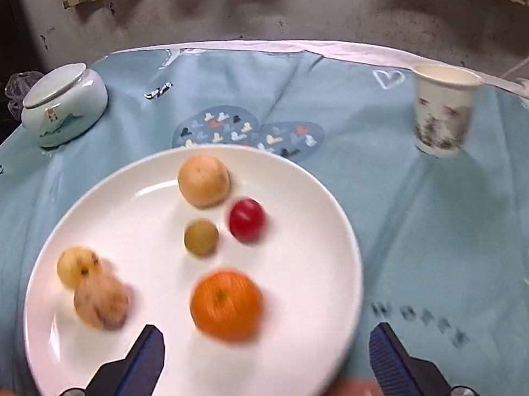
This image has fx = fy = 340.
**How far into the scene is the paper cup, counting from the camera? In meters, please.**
0.243 m or so.

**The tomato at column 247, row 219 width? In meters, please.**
It's about 0.028 m across.

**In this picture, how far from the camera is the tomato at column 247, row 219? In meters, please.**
Close to 0.247 m.

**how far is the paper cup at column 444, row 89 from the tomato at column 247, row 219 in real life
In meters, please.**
My estimate is 0.206 m.

